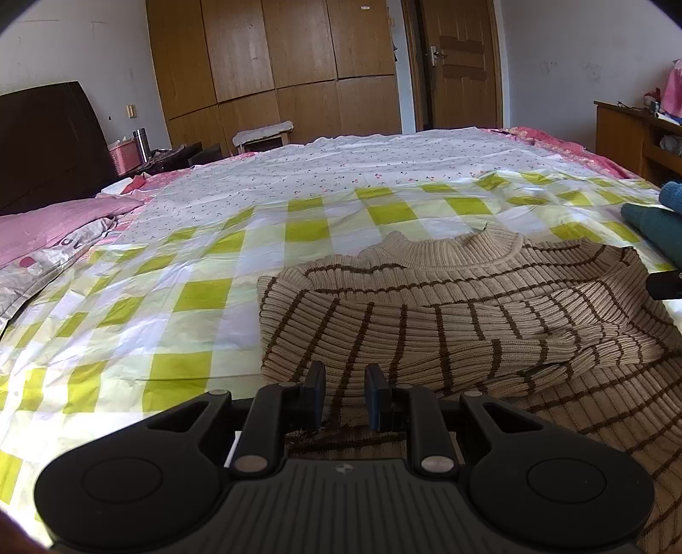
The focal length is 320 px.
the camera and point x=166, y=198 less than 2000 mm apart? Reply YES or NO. YES
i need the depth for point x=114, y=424 That's 188 mm.
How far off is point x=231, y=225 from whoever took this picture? It's about 479 mm away.
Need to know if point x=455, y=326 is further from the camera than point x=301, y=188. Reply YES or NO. NO
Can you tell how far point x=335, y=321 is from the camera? I'd say 222 mm.
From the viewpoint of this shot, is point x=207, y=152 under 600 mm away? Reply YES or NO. NO
